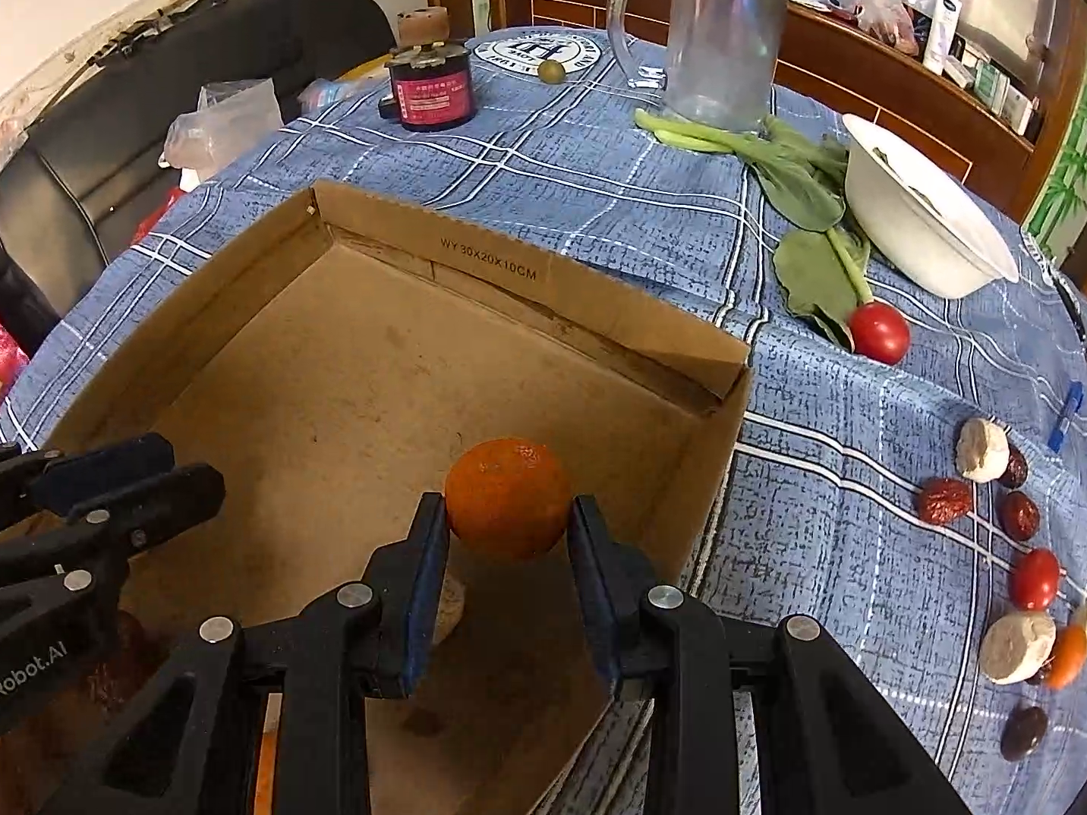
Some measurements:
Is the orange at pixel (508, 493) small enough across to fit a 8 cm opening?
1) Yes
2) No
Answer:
1)
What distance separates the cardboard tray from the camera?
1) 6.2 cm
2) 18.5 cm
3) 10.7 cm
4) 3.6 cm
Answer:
2)
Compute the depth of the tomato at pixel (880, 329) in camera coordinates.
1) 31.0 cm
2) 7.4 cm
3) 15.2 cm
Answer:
3)
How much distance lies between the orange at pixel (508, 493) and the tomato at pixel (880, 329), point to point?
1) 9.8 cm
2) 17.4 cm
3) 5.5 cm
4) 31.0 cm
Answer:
2)
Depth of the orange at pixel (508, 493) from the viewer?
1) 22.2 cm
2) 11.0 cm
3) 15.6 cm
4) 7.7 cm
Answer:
2)
